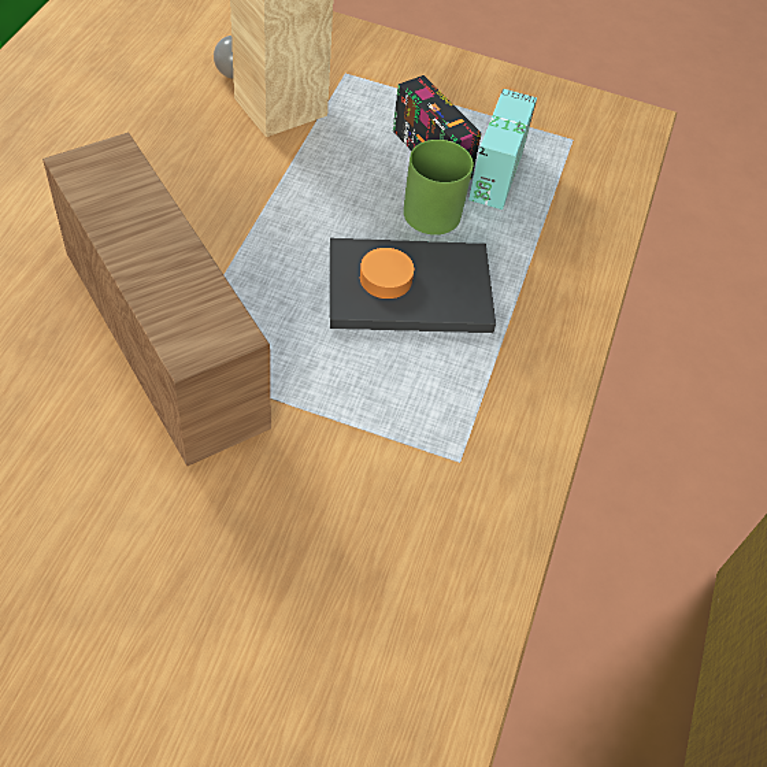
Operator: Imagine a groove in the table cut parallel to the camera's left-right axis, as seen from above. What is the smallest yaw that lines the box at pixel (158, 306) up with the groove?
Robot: 59 deg
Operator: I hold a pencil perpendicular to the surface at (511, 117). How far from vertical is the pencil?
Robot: 0 deg
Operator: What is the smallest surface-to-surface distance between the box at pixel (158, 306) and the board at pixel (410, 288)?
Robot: 8.5 centimetres
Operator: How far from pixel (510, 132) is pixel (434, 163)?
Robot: 6.9 centimetres
